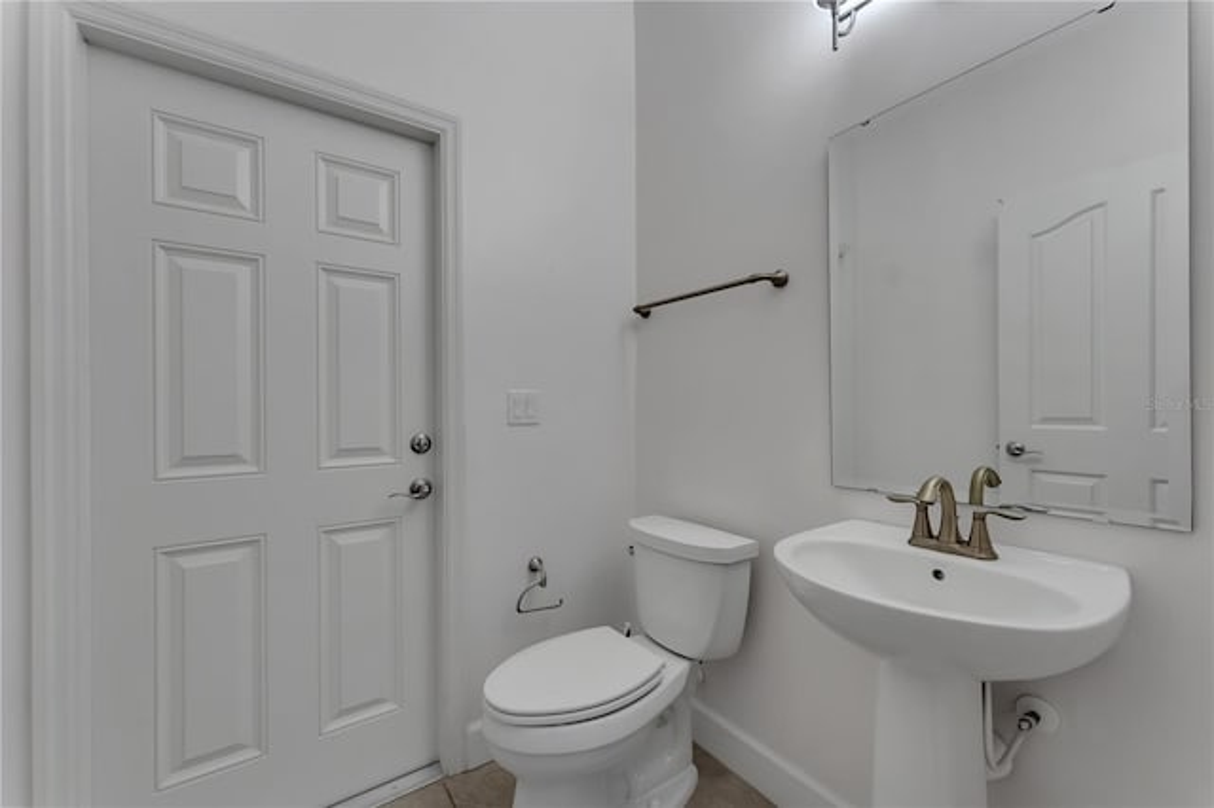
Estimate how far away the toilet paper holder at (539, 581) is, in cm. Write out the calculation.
Endpoints: (538, 555), (538, 613)
Real size ≈ 17.8 cm
Apparent size = 613 − 555 = 58 px
Focal length ≈ 520 px
Depth = focal length × real size ÷ apparent size = 520 × 17.8 ÷ 58 = 159.6 cm
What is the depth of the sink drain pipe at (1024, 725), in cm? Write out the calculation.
Endpoints: (990, 682), (990, 781)
Real size ≈ 17.6 cm
Apparent size = 781 − 682 = 99 px
Depth = focal length × real size ÷ apparent size = 520 × 17.6 ÷ 99 = 92.4 cm
